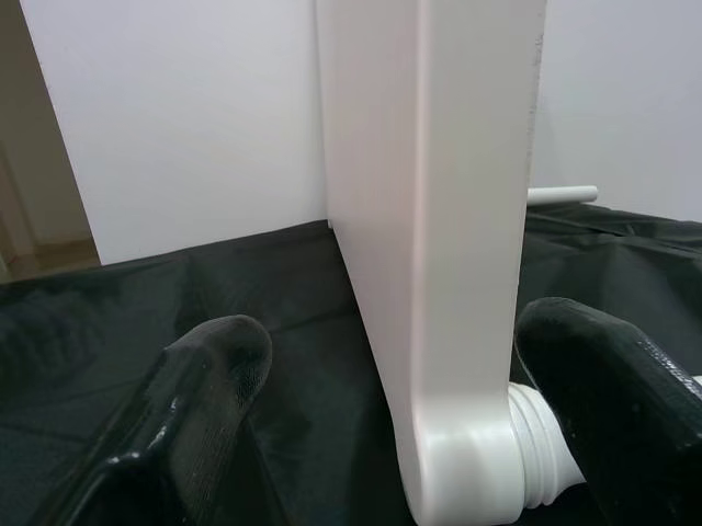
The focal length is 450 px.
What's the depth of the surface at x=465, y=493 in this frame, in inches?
6.4
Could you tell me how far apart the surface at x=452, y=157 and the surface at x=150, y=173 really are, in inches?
20.2
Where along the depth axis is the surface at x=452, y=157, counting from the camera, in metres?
0.140
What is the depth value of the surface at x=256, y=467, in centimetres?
21.2
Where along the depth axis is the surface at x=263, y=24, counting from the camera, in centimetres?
51.9
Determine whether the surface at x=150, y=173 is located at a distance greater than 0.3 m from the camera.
Yep
